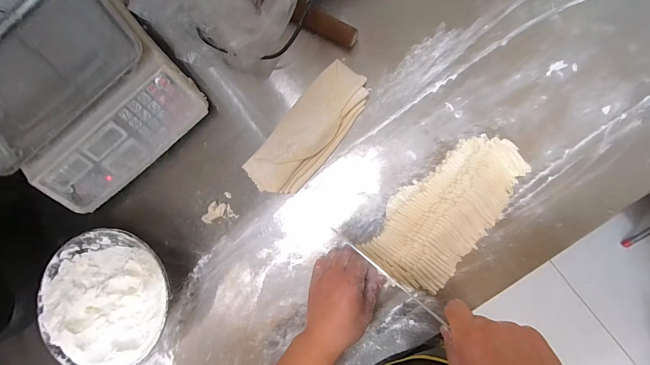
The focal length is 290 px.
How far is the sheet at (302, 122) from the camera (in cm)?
45.4
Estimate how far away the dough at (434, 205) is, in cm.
41.7
